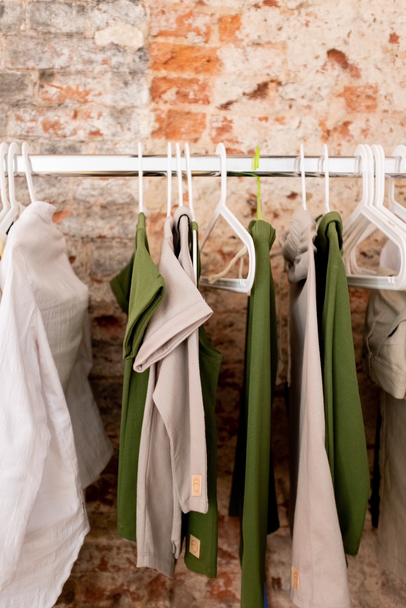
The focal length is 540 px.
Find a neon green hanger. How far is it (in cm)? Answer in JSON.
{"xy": [254, 168], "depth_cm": 85.2}
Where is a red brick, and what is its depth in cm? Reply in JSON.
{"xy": [183, 58], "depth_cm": 116.4}
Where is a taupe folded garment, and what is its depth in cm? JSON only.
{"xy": [170, 411], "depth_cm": 73.8}
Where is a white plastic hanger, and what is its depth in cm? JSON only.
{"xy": [238, 232], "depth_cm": 79.8}
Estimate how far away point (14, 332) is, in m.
0.708
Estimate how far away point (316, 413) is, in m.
0.735
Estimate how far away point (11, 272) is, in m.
0.719
